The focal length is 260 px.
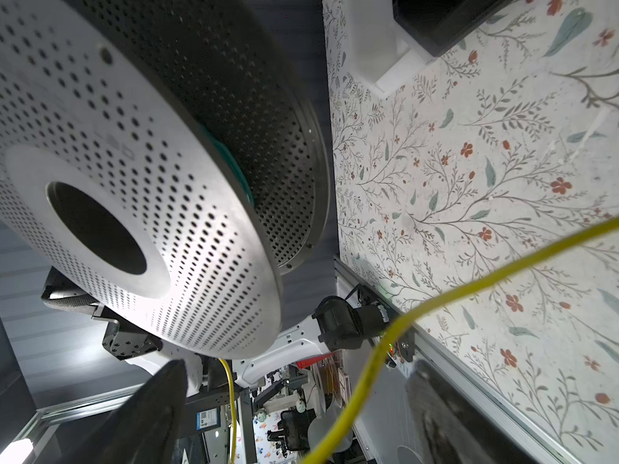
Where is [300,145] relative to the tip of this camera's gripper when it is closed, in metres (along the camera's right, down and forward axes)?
(0.000, -0.088, 0.031)

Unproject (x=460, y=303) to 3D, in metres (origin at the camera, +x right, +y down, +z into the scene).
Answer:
(0.203, 0.090, 0.364)

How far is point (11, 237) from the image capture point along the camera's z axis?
0.615 metres

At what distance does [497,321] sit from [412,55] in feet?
1.031

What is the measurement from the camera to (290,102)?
114mm

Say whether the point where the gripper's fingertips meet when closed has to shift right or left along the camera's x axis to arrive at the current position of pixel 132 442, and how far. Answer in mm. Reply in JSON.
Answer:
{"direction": "left", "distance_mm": 39}

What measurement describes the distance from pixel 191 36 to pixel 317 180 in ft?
0.267

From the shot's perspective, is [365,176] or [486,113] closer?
[486,113]

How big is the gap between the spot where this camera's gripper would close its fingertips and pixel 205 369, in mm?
535

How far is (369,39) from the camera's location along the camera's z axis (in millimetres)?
398

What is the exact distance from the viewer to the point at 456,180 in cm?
34.0

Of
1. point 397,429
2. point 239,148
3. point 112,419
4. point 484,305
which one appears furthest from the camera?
point 397,429

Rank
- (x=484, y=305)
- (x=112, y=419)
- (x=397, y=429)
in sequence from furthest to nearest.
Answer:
(x=397, y=429) → (x=484, y=305) → (x=112, y=419)

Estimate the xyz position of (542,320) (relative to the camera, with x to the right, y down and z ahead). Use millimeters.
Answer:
(227, 81, 267)

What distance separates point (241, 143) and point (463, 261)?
0.329m

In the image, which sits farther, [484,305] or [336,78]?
[336,78]

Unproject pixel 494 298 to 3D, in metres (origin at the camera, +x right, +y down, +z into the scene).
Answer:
(0.213, 0.072, 0.313)

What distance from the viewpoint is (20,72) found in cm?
6.9

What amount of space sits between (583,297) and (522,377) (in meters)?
0.115

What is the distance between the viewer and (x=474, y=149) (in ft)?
1.009

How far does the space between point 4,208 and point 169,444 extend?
0.549ft

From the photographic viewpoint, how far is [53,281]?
25.9 centimetres

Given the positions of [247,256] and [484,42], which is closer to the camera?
[247,256]

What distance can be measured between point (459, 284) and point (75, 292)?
0.464 meters

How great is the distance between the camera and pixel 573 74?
214 millimetres

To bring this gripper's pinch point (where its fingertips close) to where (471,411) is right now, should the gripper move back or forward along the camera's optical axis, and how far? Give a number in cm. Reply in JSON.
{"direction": "back", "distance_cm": 2.5}

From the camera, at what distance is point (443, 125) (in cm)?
34.7
